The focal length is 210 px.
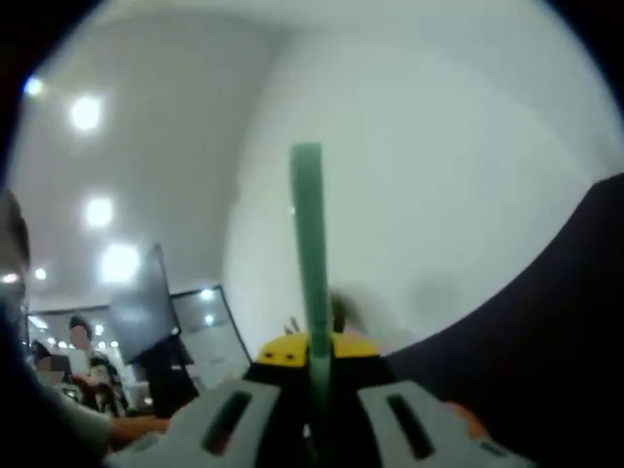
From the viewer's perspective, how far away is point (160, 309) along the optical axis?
0.507 meters

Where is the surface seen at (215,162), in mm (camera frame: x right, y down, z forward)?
(-863, -604, 1460)

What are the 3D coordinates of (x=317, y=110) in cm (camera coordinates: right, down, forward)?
(-1.4, -54.5, 77.8)

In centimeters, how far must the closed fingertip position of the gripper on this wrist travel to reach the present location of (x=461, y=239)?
46.5

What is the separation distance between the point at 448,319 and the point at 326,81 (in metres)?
1.000

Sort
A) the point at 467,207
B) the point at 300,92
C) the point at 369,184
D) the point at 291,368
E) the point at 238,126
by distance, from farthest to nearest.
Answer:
the point at 238,126 > the point at 300,92 > the point at 369,184 > the point at 467,207 > the point at 291,368

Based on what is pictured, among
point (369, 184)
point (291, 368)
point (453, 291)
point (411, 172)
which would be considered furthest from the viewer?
point (369, 184)

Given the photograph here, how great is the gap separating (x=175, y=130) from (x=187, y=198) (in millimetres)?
649

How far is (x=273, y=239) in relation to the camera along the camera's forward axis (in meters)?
1.186

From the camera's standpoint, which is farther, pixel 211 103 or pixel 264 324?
pixel 264 324

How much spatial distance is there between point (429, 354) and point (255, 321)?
162.0 centimetres

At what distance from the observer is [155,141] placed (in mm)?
1006

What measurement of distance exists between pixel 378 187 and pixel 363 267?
0.914 ft

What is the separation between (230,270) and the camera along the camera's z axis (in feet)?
6.814

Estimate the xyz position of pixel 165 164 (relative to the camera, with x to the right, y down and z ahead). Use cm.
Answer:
(-120.1, -55.0, 117.9)

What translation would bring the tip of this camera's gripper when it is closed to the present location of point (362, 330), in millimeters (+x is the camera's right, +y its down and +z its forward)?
(153, 317, 606)

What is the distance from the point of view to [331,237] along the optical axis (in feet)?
2.651

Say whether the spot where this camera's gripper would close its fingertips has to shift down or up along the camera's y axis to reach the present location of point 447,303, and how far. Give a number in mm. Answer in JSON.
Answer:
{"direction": "down", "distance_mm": 137}

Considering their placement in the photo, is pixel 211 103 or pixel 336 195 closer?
pixel 336 195

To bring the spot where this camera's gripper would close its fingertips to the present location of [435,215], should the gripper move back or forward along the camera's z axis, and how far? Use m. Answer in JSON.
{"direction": "forward", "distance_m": 0.357}

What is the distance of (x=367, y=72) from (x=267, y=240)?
3.458ft

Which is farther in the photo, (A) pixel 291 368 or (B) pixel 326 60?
(B) pixel 326 60

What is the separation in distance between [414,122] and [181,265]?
2.517 m

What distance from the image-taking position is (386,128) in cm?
55.2

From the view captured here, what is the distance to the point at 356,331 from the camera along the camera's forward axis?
29.84 inches

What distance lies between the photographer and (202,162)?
4.533ft

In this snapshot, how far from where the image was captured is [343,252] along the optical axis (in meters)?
0.767
